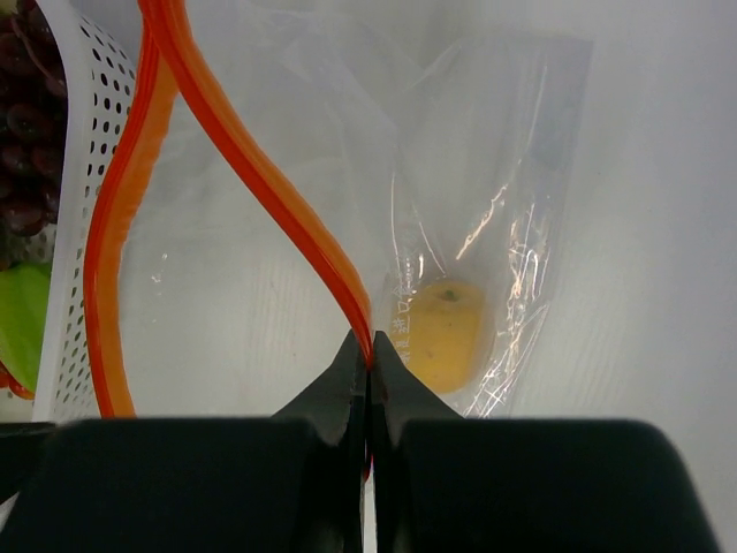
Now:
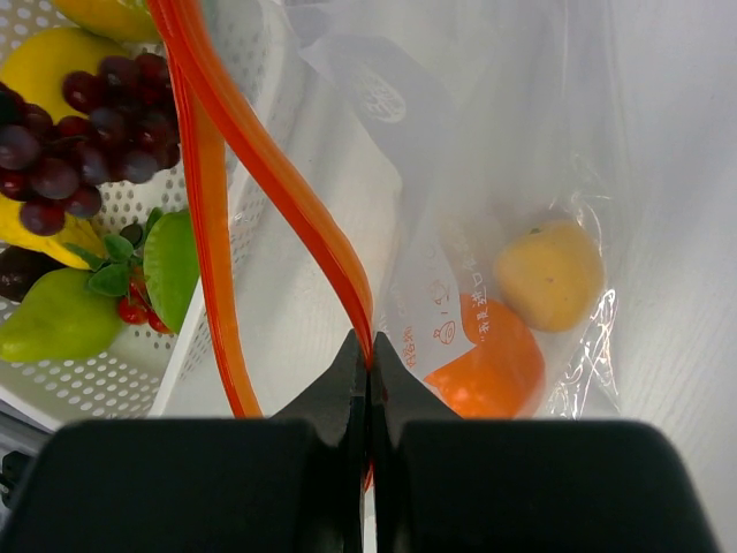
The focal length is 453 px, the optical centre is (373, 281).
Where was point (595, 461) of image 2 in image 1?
on the gripper
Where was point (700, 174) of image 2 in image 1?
[563, 160]
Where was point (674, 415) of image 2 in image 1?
[571, 397]
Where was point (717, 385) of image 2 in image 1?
[606, 362]
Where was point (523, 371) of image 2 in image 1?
hidden
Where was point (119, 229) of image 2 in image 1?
out of view
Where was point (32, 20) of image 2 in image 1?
out of view
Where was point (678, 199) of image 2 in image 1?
[546, 187]
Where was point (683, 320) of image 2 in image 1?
[567, 305]
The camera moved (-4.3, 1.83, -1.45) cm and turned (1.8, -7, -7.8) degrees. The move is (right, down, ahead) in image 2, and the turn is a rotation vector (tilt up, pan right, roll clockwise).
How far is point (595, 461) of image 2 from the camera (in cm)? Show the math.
Match in image 1: it moves with the camera, so can't triangulate
Depth ≈ 3.2 cm
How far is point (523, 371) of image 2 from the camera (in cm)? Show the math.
Match in image 1: hidden, so can't triangulate
Depth ≈ 25.2 cm
